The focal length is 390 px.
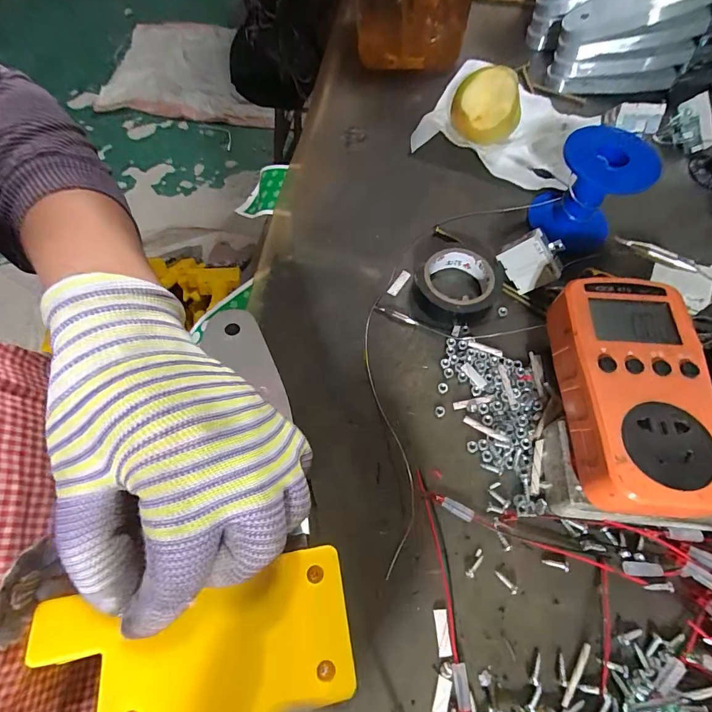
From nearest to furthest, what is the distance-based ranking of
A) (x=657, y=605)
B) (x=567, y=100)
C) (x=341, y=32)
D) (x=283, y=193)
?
(x=657, y=605) < (x=283, y=193) < (x=567, y=100) < (x=341, y=32)

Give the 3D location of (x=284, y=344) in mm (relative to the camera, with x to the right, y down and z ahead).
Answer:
(-52, -8, 284)

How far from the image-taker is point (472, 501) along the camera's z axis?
9.22 inches

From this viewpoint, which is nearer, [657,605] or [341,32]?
[657,605]

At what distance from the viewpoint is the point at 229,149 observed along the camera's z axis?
1.349m

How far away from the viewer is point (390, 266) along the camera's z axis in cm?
31.2

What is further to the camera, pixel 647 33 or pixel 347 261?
pixel 647 33

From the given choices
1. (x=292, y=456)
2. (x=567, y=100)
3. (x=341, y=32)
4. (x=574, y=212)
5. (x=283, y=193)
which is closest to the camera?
(x=292, y=456)

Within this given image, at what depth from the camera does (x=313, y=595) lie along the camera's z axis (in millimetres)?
175

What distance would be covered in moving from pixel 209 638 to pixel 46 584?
0.073 metres

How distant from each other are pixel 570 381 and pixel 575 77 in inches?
15.03

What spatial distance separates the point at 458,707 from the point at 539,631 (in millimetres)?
57

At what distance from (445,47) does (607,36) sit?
0.517ft

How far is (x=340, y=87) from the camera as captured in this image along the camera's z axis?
0.406 meters

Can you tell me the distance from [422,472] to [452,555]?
0.049 m

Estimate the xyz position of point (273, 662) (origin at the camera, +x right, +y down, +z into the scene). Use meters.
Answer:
(-0.035, 0.129, 0.161)

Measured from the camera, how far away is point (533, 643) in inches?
8.02

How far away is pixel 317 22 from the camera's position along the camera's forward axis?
531 mm

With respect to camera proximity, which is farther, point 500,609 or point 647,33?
point 647,33

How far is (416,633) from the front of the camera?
0.205 meters

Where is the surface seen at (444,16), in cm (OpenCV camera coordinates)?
(8.7, -33.1, 38.5)

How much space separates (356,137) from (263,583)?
0.372 m

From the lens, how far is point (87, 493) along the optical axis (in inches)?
5.87
